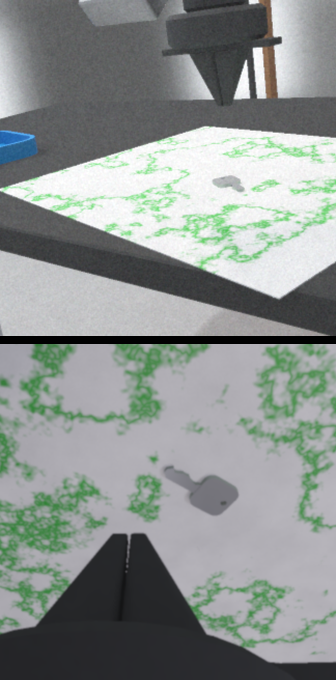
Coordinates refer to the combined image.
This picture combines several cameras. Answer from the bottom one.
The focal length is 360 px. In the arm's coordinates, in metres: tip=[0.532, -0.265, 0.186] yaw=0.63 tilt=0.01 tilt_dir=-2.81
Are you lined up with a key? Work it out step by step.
Key: pixel (206, 491)
Going straight down, the gripper lands at: (141, 412)
Gap right in the picture ≈ 0.039 m
Gap up in the picture ≈ -0.052 m
Picture right, in the arm's axes = (cos(yaw), sin(yaw)) = (cos(0.63), sin(0.63)) = (0.808, 0.589)
Picture up, in the arm's axes = (-sin(yaw), cos(yaw)) = (-0.589, 0.808)
Move = gap right × picture right + gap up × picture up = 0.039 × (0.808, 0.589) + (-0.052) × (-0.589, 0.808) = (0.062, -0.019) m
Goal = tip + move = (0.532, -0.265) + (0.062, -0.019) = (0.594, -0.284) m
Distance to move = √(0.062² + (-0.019)²) = 0.065 m
Lined up (within 0.02 m)? 0.065 ≥ 0.02, so no
